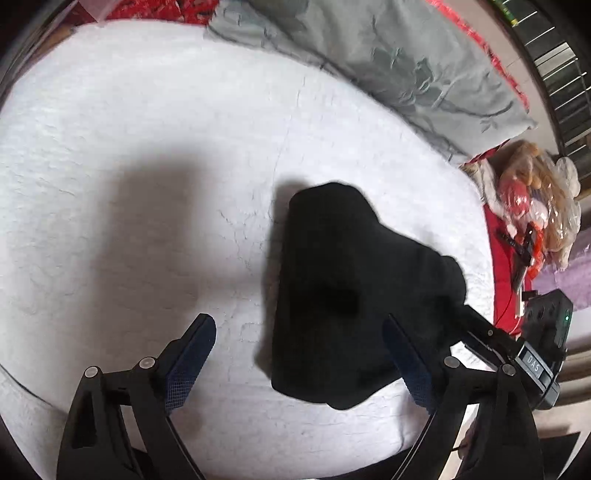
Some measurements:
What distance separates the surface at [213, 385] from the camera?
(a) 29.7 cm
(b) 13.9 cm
b
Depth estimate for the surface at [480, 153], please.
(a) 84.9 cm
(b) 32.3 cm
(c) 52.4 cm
b
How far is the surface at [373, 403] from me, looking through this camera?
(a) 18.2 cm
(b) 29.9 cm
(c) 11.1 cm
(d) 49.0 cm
a
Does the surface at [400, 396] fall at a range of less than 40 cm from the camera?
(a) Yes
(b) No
a
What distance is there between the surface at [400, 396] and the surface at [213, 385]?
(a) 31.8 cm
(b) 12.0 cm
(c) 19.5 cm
c
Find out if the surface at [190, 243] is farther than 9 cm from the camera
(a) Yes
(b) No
a
